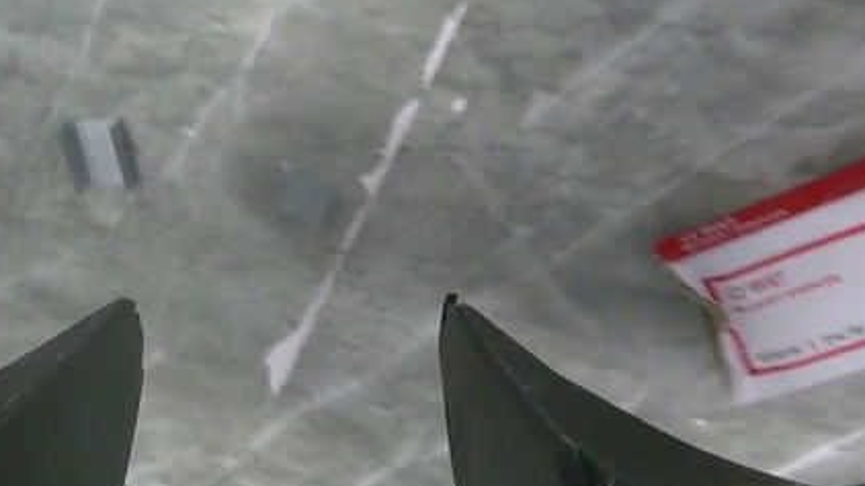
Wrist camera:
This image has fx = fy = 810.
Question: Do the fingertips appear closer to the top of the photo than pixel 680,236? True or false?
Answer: False

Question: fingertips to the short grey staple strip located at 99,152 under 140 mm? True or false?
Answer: True

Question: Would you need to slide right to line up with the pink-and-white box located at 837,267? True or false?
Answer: True

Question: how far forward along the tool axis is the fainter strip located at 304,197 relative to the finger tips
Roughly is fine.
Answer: 0.04 m

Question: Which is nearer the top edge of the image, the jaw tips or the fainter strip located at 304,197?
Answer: The fainter strip located at 304,197

